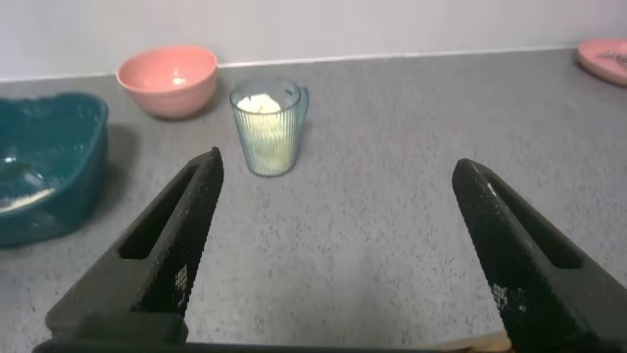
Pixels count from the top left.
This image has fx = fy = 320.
Pushing the tray near (68, 127) from its right side in the image, would it travel toward the middle or the edge of the photo? Return JSON.
=> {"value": "the edge"}
Would the tray near (68, 127) have to move leftward in the picture to reach its centre? Return JSON.
=> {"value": "no"}
